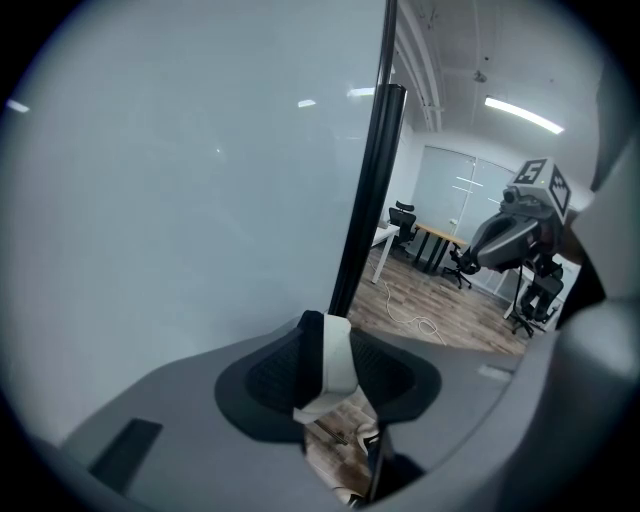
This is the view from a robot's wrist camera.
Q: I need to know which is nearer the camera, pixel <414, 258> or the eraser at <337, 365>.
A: The eraser at <337, 365> is the nearer one.
